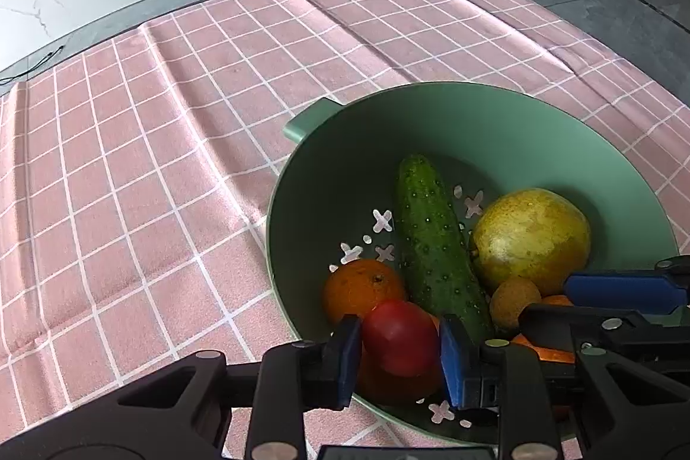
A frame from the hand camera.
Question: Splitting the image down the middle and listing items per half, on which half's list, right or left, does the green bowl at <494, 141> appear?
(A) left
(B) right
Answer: B

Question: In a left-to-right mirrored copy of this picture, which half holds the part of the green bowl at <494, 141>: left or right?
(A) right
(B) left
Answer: B

